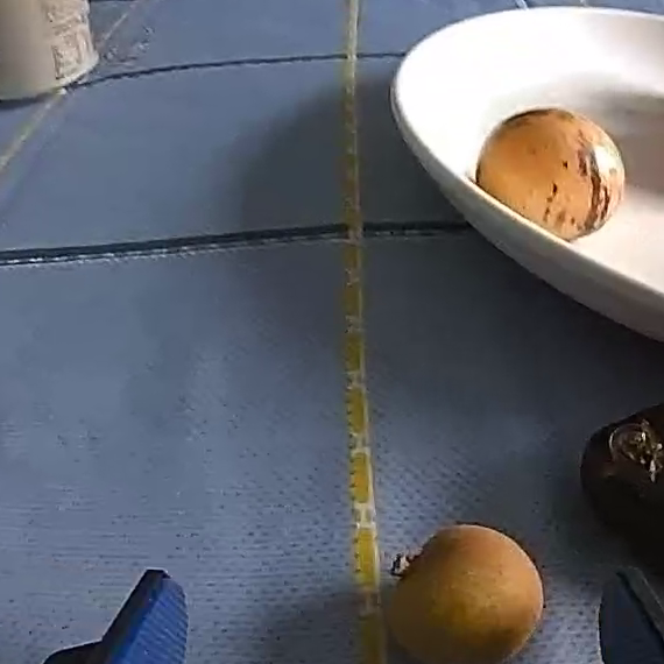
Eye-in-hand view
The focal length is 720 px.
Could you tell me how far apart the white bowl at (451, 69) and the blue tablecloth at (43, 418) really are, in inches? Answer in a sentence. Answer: From the white bowl at (451, 69) to the blue tablecloth at (43, 418) it is 7.7 in.
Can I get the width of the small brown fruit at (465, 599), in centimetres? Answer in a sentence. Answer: The width across the small brown fruit at (465, 599) works out to 3.0 cm.
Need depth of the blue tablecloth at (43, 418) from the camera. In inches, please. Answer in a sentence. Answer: The blue tablecloth at (43, 418) appears at a camera distance of 7.0 in.
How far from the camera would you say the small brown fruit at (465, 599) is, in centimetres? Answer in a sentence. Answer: The camera sees the small brown fruit at (465, 599) at a depth of 12.4 cm.
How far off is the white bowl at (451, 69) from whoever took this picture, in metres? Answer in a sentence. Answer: Relative to the camera, the white bowl at (451, 69) sits at a depth of 0.261 m.
